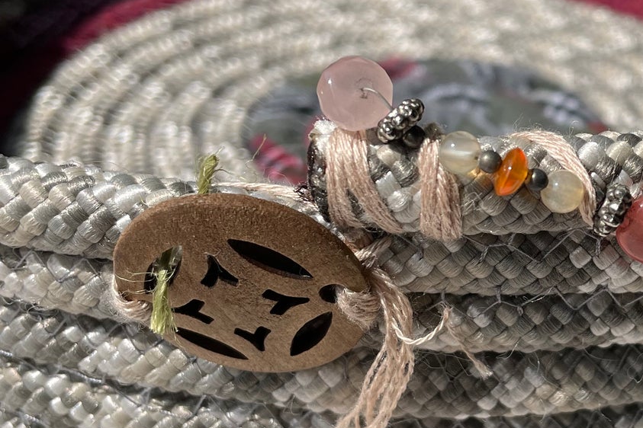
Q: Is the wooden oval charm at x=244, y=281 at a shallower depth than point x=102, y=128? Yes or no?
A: yes
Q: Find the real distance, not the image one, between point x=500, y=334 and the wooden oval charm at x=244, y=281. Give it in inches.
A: Looks like 1.3 inches.
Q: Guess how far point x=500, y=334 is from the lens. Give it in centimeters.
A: Approximately 24.6 centimeters.
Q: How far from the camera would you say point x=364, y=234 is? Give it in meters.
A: 0.233 meters or so.
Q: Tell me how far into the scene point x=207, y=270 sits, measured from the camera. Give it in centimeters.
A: 23.0 centimeters from the camera.
